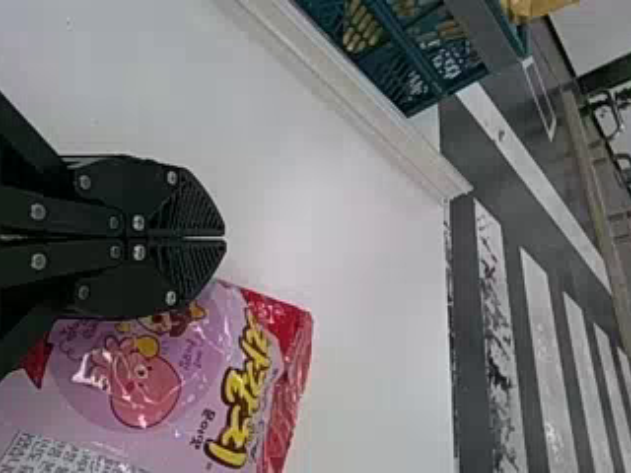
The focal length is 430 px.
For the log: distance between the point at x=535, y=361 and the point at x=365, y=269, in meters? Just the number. 2.781
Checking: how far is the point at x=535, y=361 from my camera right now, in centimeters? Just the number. 266.0
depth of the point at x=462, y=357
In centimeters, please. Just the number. 197.8
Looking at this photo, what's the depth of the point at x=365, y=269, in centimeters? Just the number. 38.4
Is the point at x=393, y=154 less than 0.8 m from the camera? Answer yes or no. Yes.
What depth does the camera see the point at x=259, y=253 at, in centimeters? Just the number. 30.3
